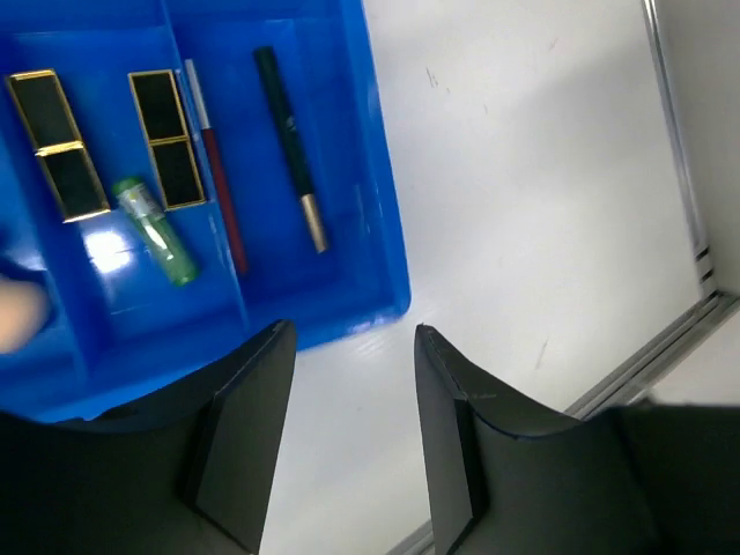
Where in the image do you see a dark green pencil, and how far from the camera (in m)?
column 289, row 150, 0.292 m
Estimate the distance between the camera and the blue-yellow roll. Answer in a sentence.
I can't tell, because I don't see any blue-yellow roll.
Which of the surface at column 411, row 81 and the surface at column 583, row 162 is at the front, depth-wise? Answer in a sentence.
It looks like the surface at column 411, row 81 is nearer.
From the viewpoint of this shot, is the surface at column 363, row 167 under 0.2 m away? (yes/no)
No
